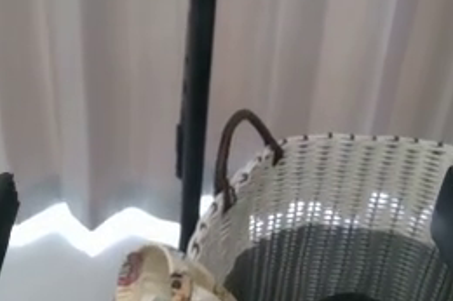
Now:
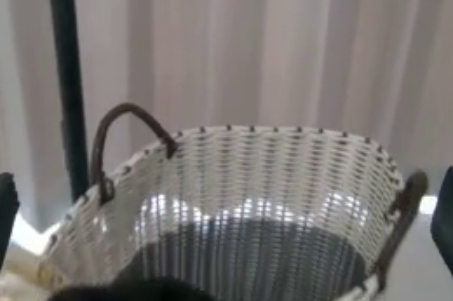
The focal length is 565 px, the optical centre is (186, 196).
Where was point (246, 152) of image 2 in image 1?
[343, 160]
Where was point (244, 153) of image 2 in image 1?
[342, 161]
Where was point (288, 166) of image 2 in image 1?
[381, 174]
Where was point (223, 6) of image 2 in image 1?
[290, 10]
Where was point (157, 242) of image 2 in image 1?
[252, 248]
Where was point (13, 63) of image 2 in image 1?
[77, 62]
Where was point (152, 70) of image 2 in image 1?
[214, 73]
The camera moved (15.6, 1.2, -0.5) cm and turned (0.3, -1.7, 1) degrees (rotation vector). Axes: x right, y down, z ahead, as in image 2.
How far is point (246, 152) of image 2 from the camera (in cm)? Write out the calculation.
In image 1: (343, 160)
Lens distortion: small
Corrected for the turn = (343, 160) rotated by (-0.3, 1.7, -1) degrees = (361, 160)
Parallax in x = 361 - 246 = 115 px
Pixels from centre = 361 - 186 = 175 px
Depth = (focal length · move right - pixels from centre · move ahead) / parallax = (565 · 15.6 - 175 · (-0.5)) / 115 = (8814 - (-87.5)) / 115 = 8901.5 / 115 = 77.4 cm
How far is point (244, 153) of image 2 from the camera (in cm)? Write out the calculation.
In image 1: (342, 161)
Lens distortion: small
Corrected for the turn = (342, 161) rotated by (-0.3, 1.7, -1) degrees = (360, 161)
Parallax in x = 360 - 244 = 116 px
Pixels from centre = 360 - 186 = 174 px
Depth = (focal length · move right - pixels from centre · move ahead) / parallax = (565 · 15.6 - 174 · (-0.5)) / 116 = (8814 - (-87)) / 116 = 8901 / 116 = 76.7 cm
